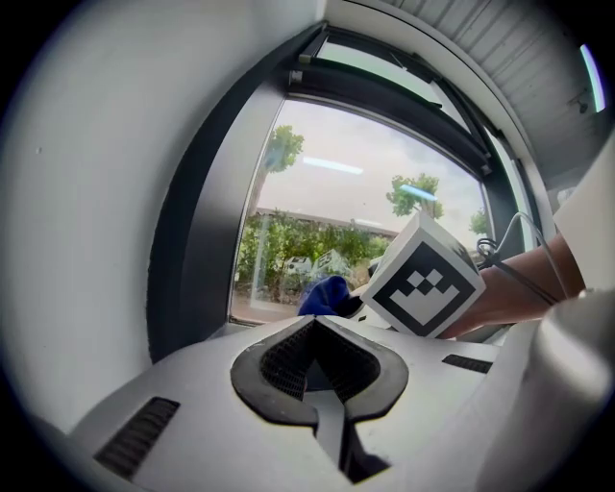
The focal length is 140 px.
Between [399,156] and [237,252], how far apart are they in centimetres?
49.0

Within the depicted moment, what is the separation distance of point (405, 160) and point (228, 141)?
0.459m

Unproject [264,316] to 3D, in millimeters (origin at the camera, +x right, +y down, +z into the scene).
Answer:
(-87, 129, 237)

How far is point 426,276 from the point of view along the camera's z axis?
7.3cm

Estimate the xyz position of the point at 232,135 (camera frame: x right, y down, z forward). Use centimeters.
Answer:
(-9.5, -12.7, 13.2)

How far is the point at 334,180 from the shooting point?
0.325m

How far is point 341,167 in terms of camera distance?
1.082 ft

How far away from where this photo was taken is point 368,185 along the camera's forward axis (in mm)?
335

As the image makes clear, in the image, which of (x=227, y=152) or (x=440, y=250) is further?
(x=227, y=152)

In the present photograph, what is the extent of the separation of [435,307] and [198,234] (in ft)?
0.652

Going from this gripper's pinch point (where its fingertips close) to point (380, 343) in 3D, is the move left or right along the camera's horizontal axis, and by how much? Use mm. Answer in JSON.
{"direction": "right", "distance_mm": 27}

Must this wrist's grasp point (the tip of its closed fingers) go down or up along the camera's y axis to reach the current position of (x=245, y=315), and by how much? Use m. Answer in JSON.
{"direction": "down", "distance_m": 0.071}

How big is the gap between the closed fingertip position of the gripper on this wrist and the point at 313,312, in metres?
0.069

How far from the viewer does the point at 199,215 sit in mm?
115

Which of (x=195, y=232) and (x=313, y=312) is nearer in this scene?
(x=195, y=232)

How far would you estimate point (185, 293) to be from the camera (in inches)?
4.13

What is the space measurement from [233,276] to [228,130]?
205mm

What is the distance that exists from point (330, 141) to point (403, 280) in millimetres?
383

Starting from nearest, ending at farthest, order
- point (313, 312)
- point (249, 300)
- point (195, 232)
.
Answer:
point (195, 232), point (313, 312), point (249, 300)

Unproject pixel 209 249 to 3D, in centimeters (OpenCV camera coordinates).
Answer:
(-11.6, 0.5, 14.3)

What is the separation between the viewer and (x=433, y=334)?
7.2 cm

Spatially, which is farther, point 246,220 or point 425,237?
point 246,220

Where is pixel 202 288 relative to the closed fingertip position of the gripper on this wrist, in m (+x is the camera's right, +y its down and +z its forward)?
(-0.130, -0.005, 0.023)

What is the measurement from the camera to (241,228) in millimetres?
229

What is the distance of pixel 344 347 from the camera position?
7.2cm

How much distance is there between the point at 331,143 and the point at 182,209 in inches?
14.25

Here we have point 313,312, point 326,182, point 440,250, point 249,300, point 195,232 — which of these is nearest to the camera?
point 440,250
